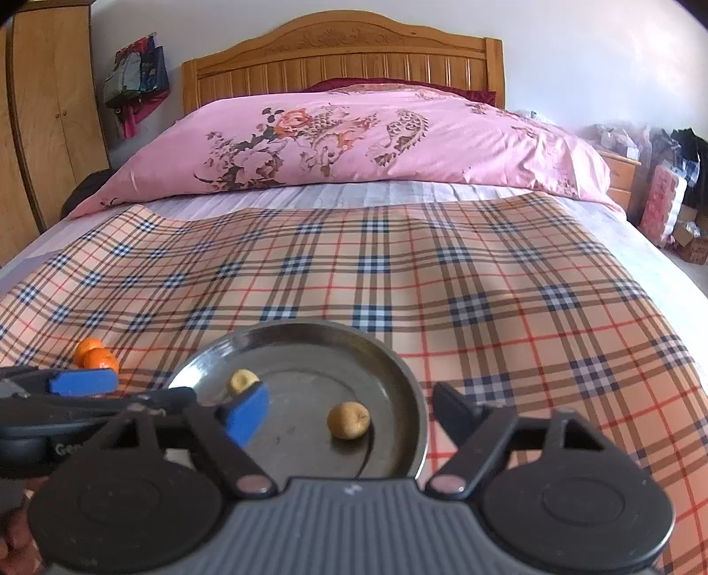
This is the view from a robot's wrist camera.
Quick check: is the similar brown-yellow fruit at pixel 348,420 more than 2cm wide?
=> yes
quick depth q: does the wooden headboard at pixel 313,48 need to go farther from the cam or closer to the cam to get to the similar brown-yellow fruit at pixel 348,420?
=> closer
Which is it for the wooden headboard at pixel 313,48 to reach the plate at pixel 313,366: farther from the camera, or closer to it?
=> closer
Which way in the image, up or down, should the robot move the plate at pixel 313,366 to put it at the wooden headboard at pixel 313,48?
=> up
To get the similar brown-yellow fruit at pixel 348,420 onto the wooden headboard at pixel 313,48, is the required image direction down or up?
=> up
